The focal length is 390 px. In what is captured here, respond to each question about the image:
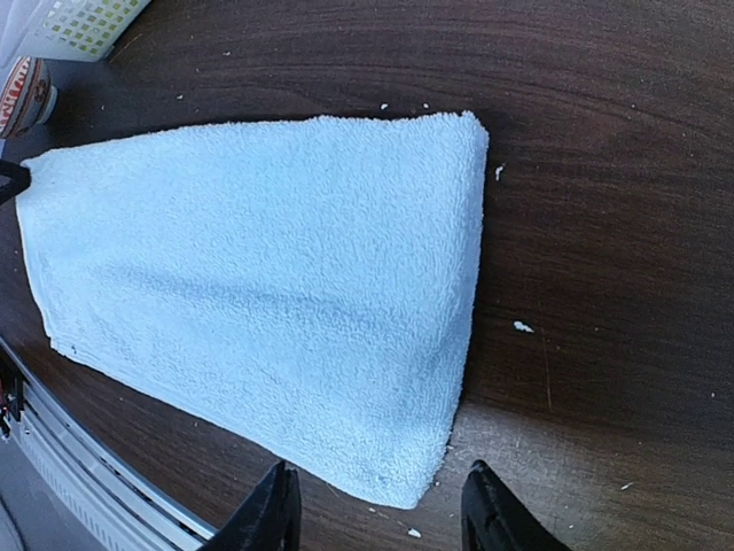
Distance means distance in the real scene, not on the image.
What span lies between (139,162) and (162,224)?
48mm

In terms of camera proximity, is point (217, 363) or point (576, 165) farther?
point (217, 363)

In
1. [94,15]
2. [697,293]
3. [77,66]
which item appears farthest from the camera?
[77,66]

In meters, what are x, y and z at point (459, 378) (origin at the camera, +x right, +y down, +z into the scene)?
(0.038, 0.045, 0.162)

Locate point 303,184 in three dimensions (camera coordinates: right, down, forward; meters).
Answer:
(-0.033, -0.042, 0.180)

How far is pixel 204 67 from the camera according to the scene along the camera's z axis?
231 mm

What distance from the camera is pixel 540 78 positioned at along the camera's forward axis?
15.8 centimetres

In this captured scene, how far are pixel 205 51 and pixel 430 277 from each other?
0.230m

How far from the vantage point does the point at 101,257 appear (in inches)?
9.26

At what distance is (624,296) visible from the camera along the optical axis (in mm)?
142

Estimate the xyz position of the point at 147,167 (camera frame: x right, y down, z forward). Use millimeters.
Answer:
(-145, -68, 215)

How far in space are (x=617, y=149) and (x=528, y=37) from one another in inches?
2.84

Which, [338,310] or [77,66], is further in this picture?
[77,66]

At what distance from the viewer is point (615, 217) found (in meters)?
0.145

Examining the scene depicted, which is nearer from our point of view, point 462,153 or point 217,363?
point 462,153

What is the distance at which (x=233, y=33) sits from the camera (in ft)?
0.738

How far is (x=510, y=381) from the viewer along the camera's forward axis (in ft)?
0.517

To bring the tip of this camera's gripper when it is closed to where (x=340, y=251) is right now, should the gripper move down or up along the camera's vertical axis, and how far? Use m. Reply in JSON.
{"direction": "up", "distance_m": 0.064}

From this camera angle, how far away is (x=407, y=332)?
0.535 ft

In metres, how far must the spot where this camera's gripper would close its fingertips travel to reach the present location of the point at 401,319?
0.081

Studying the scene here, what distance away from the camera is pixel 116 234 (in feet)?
0.735

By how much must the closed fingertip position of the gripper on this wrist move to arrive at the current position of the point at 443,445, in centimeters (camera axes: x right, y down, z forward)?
(3.0, 2.4, 7.1)

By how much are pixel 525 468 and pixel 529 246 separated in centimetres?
10.0

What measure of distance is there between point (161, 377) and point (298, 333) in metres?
0.116

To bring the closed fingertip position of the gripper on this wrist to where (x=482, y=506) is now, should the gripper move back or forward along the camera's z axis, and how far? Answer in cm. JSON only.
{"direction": "back", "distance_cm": 2.0}

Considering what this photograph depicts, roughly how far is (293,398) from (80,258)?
21.3cm

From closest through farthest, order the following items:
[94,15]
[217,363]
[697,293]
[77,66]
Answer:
[697,293] → [217,363] → [94,15] → [77,66]
